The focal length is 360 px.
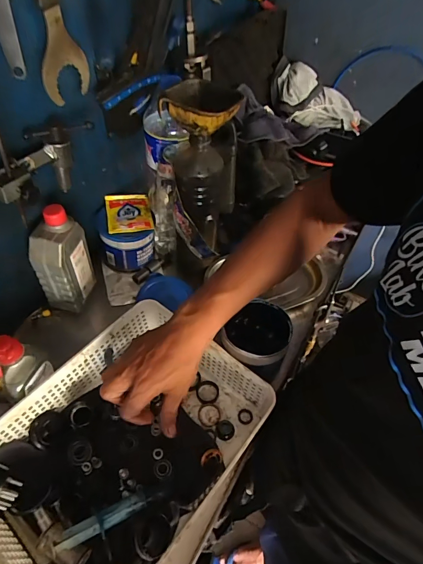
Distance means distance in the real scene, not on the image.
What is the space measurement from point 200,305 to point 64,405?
255mm

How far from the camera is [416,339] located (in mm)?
228

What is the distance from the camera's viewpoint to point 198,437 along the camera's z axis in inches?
18.97

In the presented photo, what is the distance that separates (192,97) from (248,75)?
1.271ft

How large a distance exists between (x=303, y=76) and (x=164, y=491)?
942 mm

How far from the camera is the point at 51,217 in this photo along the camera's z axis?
503 mm

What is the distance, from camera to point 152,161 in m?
0.584

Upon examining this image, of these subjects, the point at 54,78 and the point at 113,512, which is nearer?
the point at 113,512

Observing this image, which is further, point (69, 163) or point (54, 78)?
point (69, 163)

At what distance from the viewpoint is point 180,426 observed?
1.613 feet

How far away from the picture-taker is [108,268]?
26.67 inches

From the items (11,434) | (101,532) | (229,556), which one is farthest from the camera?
(229,556)

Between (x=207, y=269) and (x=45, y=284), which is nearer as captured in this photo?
(x=45, y=284)

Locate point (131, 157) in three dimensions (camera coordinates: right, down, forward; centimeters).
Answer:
(-15.3, -23.1, 67.3)

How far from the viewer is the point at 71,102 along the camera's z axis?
0.499 m

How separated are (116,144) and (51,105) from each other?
6.32 inches

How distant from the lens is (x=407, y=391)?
238 mm

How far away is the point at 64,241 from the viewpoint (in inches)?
20.14

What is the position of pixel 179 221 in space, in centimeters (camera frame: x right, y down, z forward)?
(-5.6, -9.7, 58.1)

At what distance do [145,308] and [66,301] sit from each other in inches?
5.83

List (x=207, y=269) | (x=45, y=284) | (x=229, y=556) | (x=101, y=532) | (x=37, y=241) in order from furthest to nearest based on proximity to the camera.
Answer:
(x=229, y=556) → (x=207, y=269) → (x=45, y=284) → (x=37, y=241) → (x=101, y=532)

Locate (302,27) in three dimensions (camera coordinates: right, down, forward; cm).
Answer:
(21.1, -59.6, 87.5)

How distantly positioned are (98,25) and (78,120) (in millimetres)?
119
